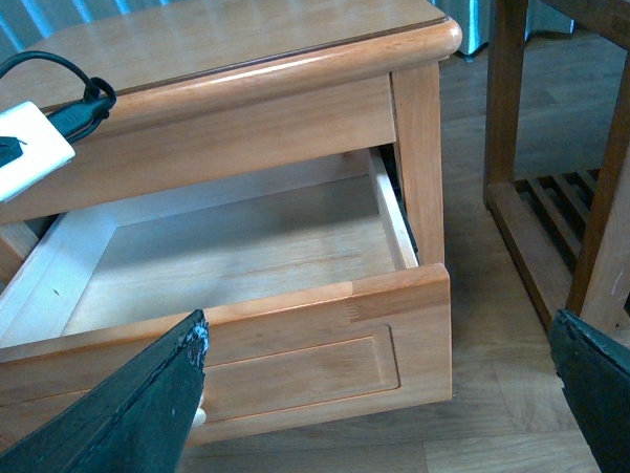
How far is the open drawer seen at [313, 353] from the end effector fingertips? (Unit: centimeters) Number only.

18.3

